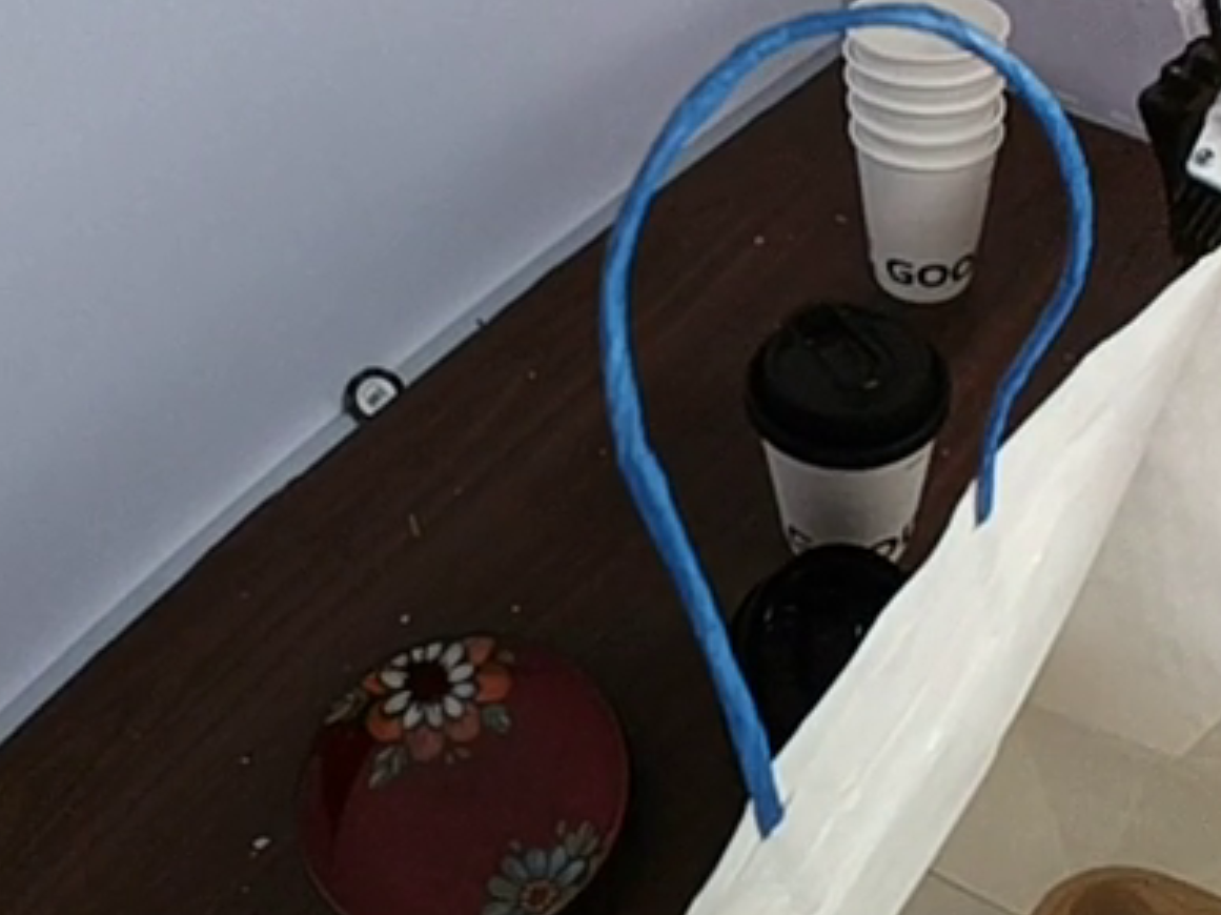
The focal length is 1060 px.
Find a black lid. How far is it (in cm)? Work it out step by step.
Location: (847, 389)
Endpoints: (749, 386), (948, 386)
Size in pixels = 948 - 749 = 199 px
Physical size ≈ 8.4 cm
Depth = focal length · physical size / size in pixels = 1060 · 8.4 / 199 = 44.7 cm
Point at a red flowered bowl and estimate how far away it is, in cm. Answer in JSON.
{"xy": [462, 796], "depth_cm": 46.5}
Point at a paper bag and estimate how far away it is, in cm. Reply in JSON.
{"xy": [1219, 575], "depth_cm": 27.3}
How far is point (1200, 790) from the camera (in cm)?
41.1
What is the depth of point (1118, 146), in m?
0.703
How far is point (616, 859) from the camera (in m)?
0.442
